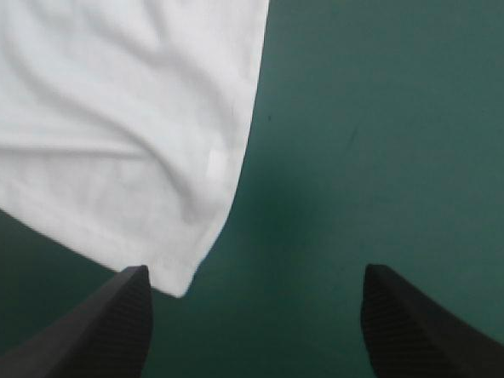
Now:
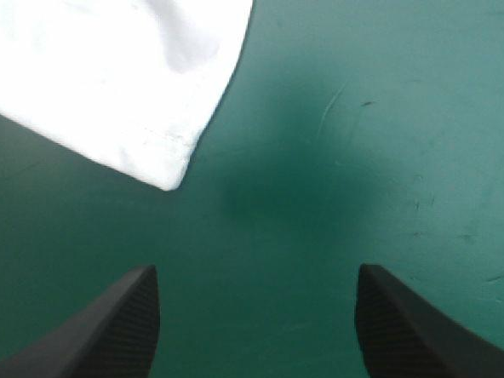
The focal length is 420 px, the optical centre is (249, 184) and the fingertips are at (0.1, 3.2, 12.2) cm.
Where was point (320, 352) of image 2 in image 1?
out of view
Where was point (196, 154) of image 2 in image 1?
[197, 273]
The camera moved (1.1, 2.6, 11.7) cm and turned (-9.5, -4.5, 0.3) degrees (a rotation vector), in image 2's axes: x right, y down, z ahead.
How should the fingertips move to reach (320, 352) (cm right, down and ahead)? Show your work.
Same point in image 1: out of view, so can't triangulate
Depth by eye ≈ 19.8 cm
Right of the camera = (x - centre x) · depth / focal length = (320 - 249) · 19.8 / 420 = 3.3 cm
Down from the camera = (y - centre y) · depth / focal length = (352 - 184) · 19.8 / 420 = 7.9 cm
From the fingertips = (right, down, depth) - fingertips = (3.3, 7.9, 19.8) - (0.1, 3.2, 12.2) = (3.2, 4.7, 7.6) cm
Between the fingers? no
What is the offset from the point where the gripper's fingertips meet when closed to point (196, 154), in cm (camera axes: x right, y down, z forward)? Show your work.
Same point in image 1: (197, 273)
Lens distortion: small
Corrected for the turn = (197, 273) rotated by (9.5, 4.5, -0.3) degrees = (231, 202)
Shift in y = 202 - 154 = 48 px
Pixels from centre = 202 - 184 = 18 px
Depth = (focal length · move down - pixels from centre · move ahead) / shift = (420 · 2.6 - 18 · 11.7) / 48 = (1092 - 210.6) / 48 = 881.4 / 48 = 18.4 cm
Right of the camera = (x - centre x) · depth / focal length = (196 - 249) · 18.4 / 420 = -2.3 cm
Down from the camera = (y - centre y) · depth / focal length = (154 - 184) · 18.4 / 420 = -1.3 cm
From the fingertips = (right, down, depth) - fingertips = (-2.3, -1.3, 18.4) - (0.1, 3.2, 12.2) = (-2.4, -4.5, 6.2) cm
Between the fingers? no
